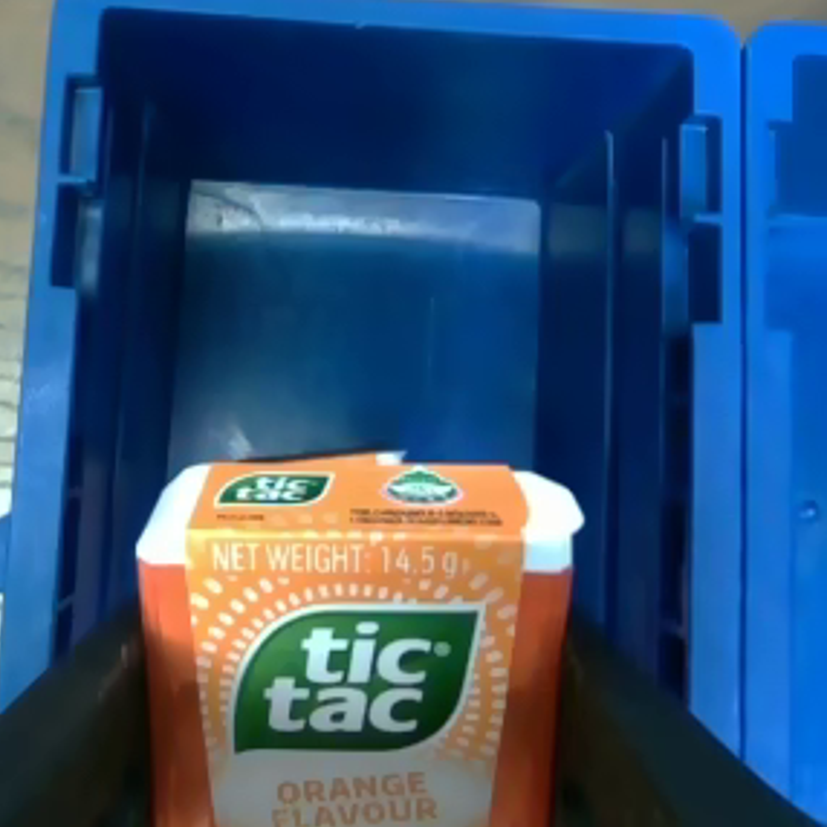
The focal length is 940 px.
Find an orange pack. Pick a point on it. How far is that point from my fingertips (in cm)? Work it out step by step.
Where the fingertips would meet: pixel (334, 658), depth ≈ 9.6 cm
Orange pack: pixel (357, 579), depth ≈ 7.4 cm
Forward = object depth - fingertip depth = 7.4 - 9.6 = -2.2 cm
Right of the fingertips ≈ 0.2 cm
Down from the fingertips ≈ -1.5 cm
Straight-line distance = √(forward² + right² + down²) = √((-2.2)² + 0.2² + (-1.5)²) = 2.7 cm
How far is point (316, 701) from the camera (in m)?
0.08
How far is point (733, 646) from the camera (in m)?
0.12
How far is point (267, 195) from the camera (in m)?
0.20
